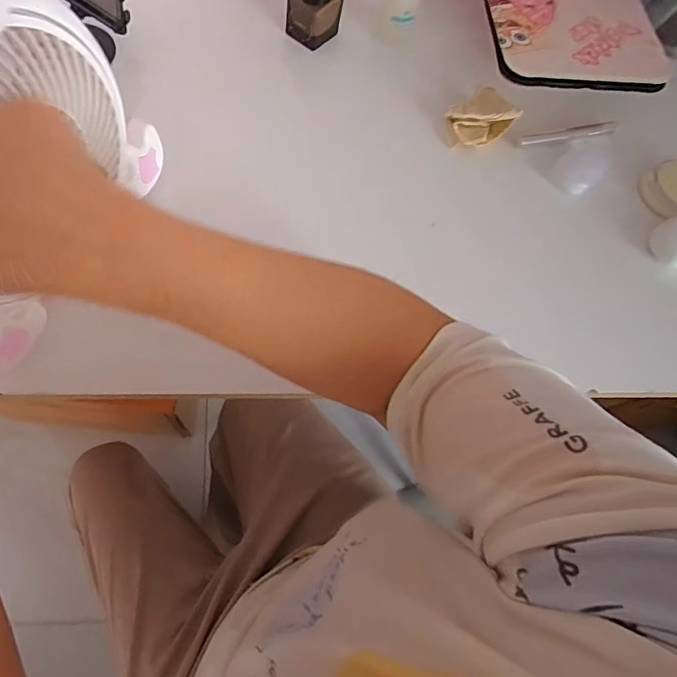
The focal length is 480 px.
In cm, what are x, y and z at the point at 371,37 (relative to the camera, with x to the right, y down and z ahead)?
(3.9, -37.0, 56.8)

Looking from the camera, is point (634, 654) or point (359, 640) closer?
point (634, 654)

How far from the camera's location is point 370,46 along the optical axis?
1.892 feet

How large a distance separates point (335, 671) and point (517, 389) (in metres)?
0.17

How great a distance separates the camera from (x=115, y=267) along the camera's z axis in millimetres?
212

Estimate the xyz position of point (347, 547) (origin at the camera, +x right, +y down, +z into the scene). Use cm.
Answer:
(0.3, 14.3, 34.8)

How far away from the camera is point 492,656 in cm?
20.2

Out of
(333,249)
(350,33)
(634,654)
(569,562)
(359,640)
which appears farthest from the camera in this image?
(333,249)

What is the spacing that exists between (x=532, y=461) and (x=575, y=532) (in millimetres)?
31

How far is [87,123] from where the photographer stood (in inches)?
12.62

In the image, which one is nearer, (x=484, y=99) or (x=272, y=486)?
(x=484, y=99)

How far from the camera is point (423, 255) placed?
811mm

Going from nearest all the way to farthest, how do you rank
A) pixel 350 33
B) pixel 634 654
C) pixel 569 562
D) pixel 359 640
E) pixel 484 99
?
pixel 634 654 → pixel 569 562 → pixel 359 640 → pixel 484 99 → pixel 350 33

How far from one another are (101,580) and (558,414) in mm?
544

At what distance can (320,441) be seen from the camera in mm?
636

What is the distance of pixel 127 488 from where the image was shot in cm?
57.6

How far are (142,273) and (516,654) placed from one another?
0.22 m

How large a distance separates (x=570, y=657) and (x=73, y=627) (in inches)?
40.01

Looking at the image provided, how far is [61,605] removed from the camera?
2.982ft

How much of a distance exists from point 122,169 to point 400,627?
0.38 m

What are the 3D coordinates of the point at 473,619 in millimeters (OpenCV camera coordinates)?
(54, 117, 221)

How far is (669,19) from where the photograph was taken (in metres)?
0.64

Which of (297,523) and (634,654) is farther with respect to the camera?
(297,523)
